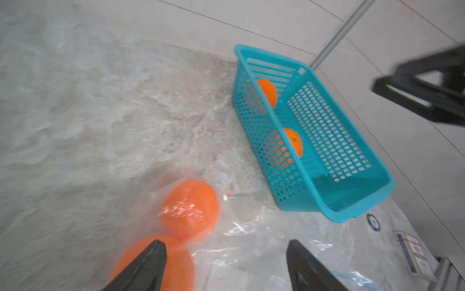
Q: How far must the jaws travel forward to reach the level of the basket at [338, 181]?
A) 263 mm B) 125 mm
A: A
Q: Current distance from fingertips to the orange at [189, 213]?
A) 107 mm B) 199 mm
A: A
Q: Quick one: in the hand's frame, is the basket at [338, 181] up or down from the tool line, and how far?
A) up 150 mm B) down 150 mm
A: B
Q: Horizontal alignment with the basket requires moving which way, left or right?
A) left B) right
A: B
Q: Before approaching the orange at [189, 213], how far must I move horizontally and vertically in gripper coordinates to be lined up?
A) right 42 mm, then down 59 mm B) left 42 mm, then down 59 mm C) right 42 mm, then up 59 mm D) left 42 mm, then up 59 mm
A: B
